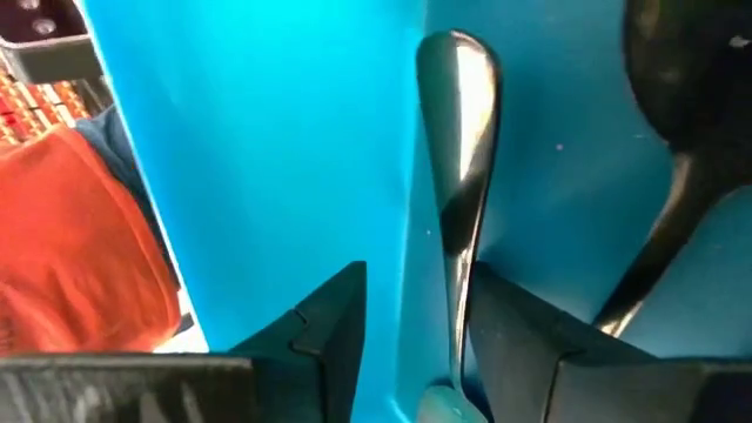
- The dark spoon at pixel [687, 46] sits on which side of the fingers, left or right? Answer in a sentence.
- For alignment with the dark spoon at pixel [687, 46], the direction of travel is right.
